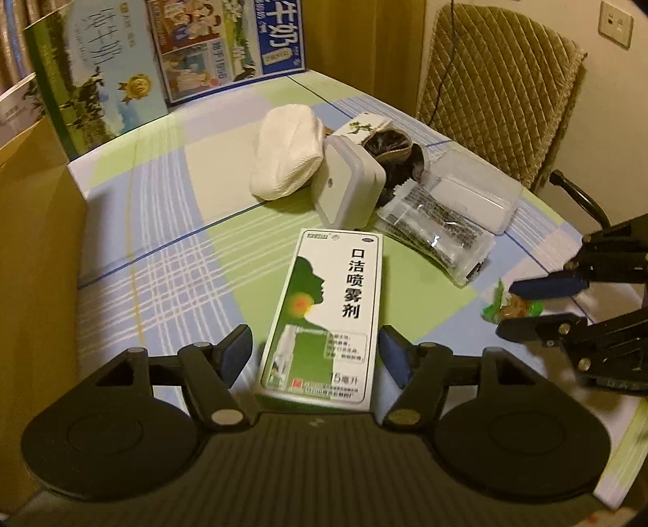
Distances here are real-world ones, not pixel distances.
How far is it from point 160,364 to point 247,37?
0.566 m

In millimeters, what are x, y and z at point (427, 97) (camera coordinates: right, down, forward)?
(322, -465, 753)

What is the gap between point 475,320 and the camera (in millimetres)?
181

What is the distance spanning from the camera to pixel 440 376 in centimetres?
7.7

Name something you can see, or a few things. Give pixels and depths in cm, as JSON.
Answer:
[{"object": "counter", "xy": [161, 251], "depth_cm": 23.7}, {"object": "green spray box", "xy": [324, 320], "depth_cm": 14.5}]

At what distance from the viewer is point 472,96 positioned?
24.81 inches

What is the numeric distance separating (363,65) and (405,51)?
17.2 cm

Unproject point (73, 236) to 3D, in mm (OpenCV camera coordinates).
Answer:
(-243, -20, 230)

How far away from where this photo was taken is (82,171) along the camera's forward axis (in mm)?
352

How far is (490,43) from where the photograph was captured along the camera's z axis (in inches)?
19.83

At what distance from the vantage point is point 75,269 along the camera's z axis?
0.709 feet

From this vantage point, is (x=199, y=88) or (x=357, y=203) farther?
(x=199, y=88)

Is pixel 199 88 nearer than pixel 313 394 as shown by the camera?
No

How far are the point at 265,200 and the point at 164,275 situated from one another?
113mm

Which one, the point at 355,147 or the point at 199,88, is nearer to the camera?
the point at 355,147

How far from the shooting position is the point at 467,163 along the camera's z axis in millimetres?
301

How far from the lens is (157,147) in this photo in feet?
1.195

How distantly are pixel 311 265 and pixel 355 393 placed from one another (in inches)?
2.99
